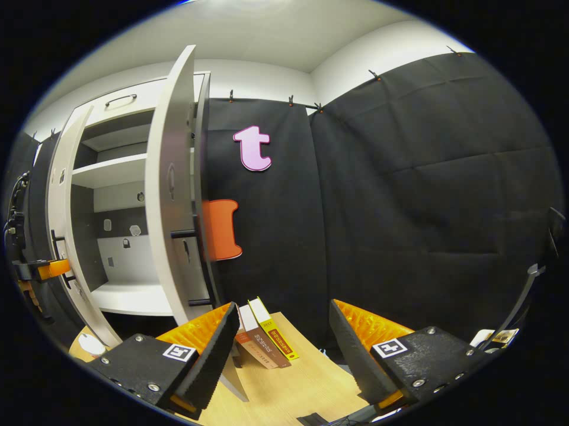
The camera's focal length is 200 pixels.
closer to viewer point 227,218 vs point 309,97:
point 227,218
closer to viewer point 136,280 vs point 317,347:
point 136,280
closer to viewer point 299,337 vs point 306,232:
point 299,337
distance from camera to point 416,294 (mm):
612
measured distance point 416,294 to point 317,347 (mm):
879
